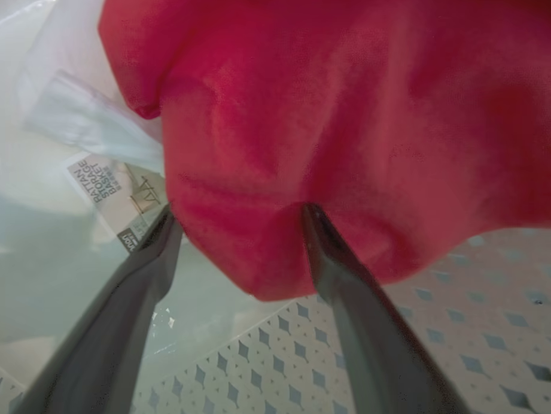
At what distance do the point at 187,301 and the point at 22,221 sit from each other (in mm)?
91

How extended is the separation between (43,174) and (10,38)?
56 millimetres

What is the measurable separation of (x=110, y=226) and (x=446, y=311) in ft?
0.529

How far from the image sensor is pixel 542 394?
10.8 cm

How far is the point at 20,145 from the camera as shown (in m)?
0.109

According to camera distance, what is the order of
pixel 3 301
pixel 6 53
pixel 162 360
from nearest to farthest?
pixel 6 53 < pixel 3 301 < pixel 162 360

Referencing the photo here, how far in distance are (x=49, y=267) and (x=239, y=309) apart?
0.101 metres

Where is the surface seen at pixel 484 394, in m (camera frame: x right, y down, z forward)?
(0.076, 0.069, 0.116)

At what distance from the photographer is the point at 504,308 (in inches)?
5.24

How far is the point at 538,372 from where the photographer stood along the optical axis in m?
0.113

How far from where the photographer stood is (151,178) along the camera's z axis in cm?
13.4

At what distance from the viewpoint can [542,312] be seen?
12.5 cm

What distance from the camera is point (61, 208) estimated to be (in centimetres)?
12.3

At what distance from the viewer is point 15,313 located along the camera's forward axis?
0.415ft

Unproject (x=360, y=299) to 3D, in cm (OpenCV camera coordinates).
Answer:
(2.0, 2.2, 7.4)

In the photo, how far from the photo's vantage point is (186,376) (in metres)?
0.162

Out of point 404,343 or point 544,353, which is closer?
point 404,343

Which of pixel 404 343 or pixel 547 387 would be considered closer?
pixel 404 343

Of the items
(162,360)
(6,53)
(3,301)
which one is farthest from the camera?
(162,360)

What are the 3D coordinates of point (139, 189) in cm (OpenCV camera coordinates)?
(-6.5, -0.9, 13.4)

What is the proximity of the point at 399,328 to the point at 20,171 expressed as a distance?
150mm

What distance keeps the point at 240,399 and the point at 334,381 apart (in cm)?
4.6
